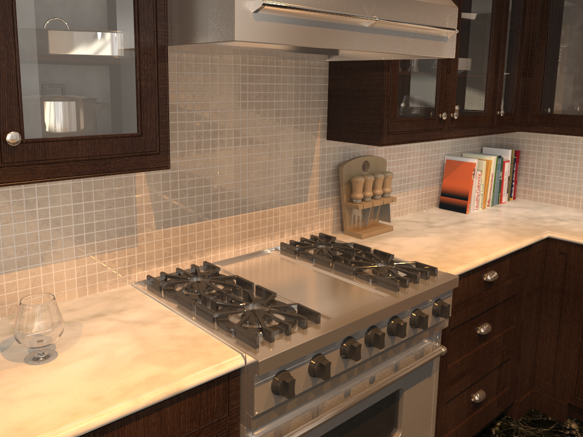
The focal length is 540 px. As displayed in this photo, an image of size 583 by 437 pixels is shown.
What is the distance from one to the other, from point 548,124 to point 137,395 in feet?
8.06

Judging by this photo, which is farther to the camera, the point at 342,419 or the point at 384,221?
the point at 384,221

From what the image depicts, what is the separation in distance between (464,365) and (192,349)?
1.29 meters

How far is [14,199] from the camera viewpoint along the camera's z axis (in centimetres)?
150

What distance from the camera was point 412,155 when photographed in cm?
276

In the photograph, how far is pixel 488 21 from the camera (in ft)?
8.11

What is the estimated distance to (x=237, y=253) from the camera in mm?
2092

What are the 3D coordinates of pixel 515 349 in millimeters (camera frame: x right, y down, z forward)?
(1036, 605, 2556)

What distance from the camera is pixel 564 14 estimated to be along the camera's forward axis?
2.62 m

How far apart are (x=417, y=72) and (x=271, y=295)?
3.74ft

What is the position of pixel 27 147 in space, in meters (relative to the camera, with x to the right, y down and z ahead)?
(-0.60, -0.16, 1.22)

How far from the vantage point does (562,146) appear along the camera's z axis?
3023 mm

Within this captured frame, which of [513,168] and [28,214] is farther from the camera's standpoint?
[513,168]

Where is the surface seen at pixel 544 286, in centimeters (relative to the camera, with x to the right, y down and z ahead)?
(122, 32, 262)

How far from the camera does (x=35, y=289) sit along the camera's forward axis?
5.25 ft

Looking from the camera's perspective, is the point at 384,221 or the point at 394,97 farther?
the point at 384,221

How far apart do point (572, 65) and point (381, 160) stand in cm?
111

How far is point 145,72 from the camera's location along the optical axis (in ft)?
4.50

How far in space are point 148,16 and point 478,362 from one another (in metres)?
1.88

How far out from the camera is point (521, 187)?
10.6 ft

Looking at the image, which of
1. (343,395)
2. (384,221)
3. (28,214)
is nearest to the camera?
(28,214)

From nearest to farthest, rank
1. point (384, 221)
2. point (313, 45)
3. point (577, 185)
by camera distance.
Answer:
point (313, 45) < point (384, 221) < point (577, 185)

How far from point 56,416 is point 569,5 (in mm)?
2779
